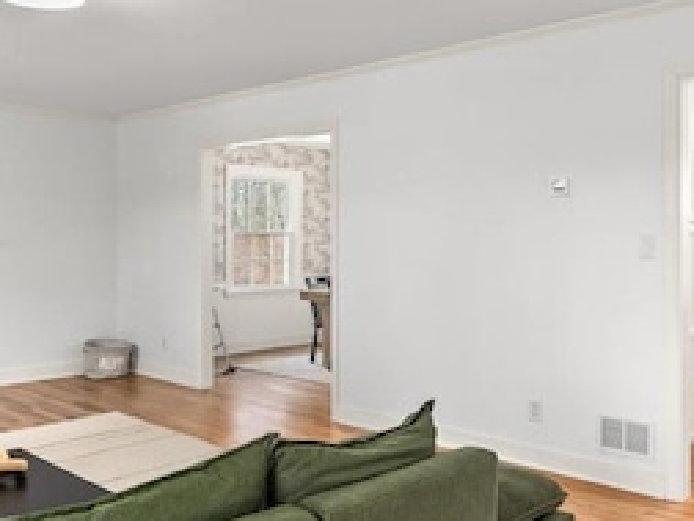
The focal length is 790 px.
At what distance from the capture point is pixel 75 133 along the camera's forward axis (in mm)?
7561

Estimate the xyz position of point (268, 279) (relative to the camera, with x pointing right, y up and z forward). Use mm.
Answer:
(-994, -233, 9749)

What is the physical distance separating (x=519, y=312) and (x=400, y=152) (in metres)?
1.37

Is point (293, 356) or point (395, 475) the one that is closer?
point (395, 475)

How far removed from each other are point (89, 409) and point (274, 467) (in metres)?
4.67

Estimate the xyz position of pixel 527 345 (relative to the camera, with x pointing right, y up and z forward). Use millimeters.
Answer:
(1072, -508, 4739)

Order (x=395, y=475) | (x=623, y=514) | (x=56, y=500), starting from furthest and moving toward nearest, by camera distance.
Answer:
(x=623, y=514) > (x=56, y=500) > (x=395, y=475)

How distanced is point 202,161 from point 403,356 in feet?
9.03

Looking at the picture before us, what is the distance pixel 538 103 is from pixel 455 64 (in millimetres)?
667

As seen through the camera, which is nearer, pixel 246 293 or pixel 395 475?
pixel 395 475

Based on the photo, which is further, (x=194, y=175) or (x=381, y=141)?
(x=194, y=175)

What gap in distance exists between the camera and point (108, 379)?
24.4 feet

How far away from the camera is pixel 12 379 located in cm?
716

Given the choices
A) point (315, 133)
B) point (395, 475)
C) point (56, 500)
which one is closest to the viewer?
point (395, 475)

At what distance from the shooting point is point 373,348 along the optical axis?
5571 mm

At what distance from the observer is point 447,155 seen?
5.09 meters

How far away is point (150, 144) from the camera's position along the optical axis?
7.50 m

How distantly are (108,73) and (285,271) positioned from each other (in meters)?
4.55

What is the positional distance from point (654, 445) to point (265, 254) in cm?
622

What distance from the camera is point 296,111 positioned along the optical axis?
604 centimetres

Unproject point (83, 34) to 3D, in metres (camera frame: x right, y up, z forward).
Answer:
(-1.60, 1.37, 4.70)

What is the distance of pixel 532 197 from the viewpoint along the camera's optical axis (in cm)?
468

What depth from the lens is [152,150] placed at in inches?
294
